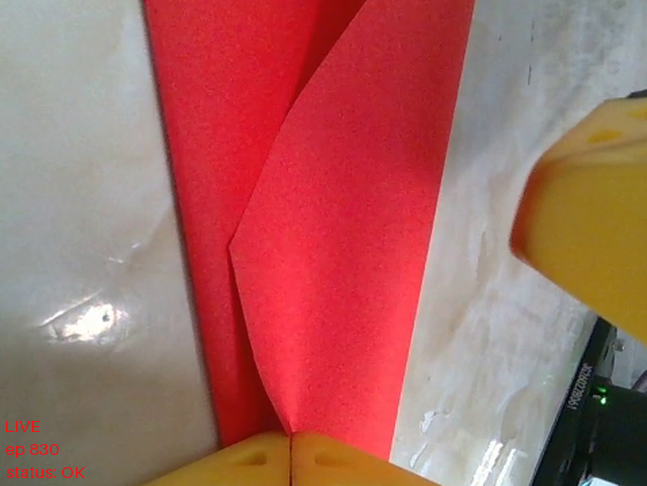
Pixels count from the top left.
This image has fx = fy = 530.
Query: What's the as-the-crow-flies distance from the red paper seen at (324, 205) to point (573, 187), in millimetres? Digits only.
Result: 40
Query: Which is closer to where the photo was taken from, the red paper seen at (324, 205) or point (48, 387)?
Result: point (48, 387)
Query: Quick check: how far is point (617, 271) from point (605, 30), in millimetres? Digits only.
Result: 258
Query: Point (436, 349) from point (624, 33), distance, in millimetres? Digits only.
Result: 268
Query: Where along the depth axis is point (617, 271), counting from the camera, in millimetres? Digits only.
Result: 72
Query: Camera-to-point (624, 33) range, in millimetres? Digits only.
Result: 324
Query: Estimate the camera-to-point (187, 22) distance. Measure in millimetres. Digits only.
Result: 68
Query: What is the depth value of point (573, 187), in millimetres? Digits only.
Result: 73
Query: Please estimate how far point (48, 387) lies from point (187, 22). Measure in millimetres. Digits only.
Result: 49
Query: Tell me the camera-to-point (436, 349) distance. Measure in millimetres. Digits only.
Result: 155
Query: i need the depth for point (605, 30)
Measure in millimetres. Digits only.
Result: 281
